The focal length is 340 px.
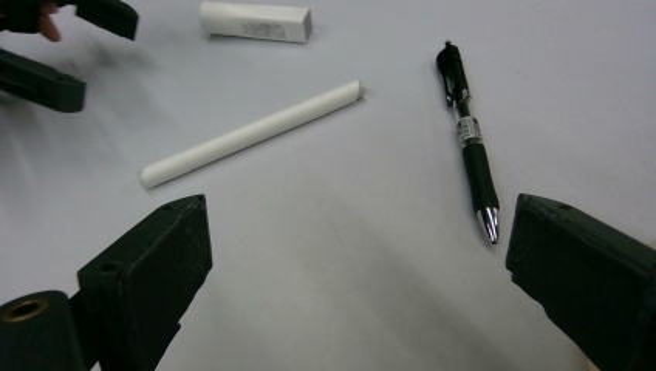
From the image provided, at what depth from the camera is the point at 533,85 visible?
0.210 m

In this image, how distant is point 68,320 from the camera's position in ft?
0.178

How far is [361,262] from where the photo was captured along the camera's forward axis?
6.30 inches

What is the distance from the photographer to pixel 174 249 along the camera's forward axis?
0.241 feet

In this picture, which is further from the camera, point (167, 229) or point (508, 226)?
point (508, 226)

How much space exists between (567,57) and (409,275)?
18.6 centimetres

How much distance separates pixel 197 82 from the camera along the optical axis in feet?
0.821

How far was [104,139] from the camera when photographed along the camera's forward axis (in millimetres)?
228

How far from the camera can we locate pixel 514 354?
132mm

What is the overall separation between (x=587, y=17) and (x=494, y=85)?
4.00 inches

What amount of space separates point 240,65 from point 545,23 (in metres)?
0.226

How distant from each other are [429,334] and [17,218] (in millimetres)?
238

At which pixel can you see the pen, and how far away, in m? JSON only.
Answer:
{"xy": [468, 147], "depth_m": 0.179}

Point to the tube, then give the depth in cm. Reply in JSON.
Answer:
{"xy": [256, 20], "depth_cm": 25.3}

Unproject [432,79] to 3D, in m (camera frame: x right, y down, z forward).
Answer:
(0.070, -0.070, 0.223)

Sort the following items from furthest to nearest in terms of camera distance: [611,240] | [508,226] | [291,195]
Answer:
[291,195]
[508,226]
[611,240]

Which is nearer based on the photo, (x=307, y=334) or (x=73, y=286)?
(x=307, y=334)

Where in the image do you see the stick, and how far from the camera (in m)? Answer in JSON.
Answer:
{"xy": [251, 130], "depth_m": 0.202}

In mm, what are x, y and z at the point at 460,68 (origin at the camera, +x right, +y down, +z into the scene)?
(84, -74, 212)

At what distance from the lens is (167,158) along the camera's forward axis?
0.643ft
